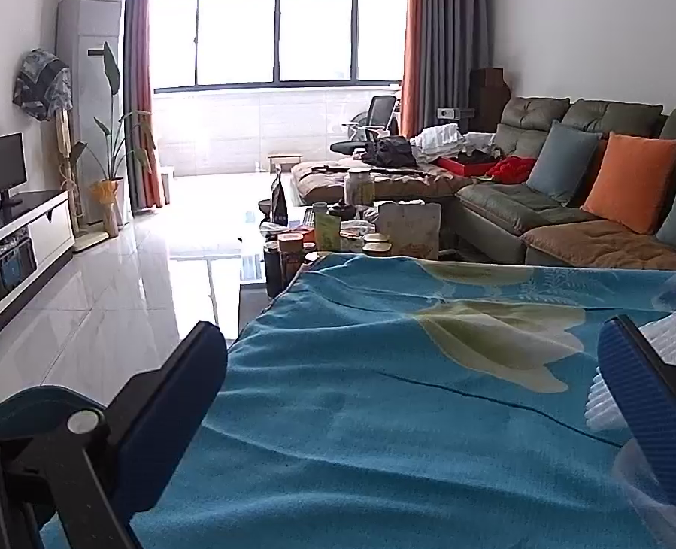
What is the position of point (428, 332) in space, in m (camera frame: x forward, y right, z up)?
(0.338, 0.066, -0.044)

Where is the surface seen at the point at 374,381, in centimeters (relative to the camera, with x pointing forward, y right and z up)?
(30.4, 2.3, -7.2)

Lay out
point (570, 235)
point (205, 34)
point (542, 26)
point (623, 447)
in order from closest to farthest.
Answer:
point (623, 447), point (570, 235), point (542, 26), point (205, 34)

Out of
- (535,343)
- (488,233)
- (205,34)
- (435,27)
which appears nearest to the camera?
(535,343)

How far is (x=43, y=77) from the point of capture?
2.365m

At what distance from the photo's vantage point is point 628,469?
19.8 cm

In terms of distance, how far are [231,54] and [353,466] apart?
4.671m

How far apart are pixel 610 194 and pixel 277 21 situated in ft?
12.214

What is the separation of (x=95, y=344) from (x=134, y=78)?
234.6cm

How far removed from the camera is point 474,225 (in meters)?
2.199

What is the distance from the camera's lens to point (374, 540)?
185mm

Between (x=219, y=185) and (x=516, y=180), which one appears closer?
(x=516, y=180)

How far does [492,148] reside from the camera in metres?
2.831

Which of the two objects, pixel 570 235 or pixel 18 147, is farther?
pixel 18 147

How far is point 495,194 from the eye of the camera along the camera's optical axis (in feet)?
6.900

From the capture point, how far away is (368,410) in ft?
0.909

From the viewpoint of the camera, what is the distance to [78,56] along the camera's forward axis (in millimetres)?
2619

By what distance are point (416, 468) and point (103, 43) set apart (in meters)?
3.488

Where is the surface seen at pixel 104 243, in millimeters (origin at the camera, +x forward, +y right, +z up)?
(2867, -1592, 145)

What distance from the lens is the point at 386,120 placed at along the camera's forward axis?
407.4 centimetres

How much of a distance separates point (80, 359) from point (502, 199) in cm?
196.5

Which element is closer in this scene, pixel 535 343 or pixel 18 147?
pixel 535 343

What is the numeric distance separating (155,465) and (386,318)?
0.998 feet
